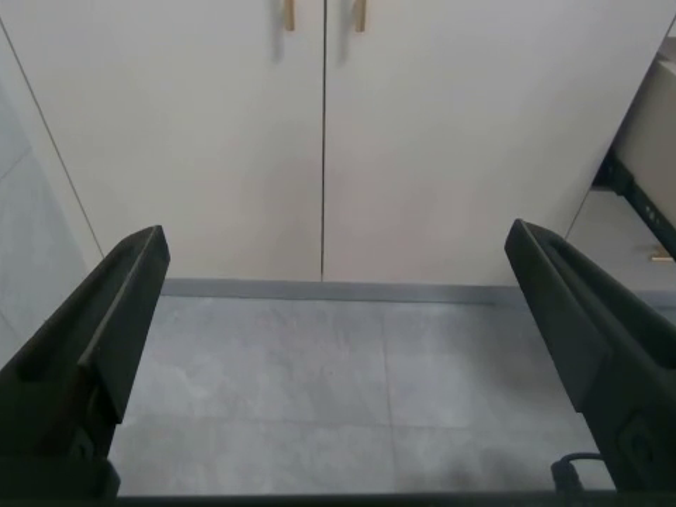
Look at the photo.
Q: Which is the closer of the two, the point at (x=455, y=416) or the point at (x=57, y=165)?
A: the point at (x=57, y=165)
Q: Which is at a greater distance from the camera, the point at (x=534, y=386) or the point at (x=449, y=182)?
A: the point at (x=534, y=386)
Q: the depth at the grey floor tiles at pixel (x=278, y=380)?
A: roughly 86.3 cm
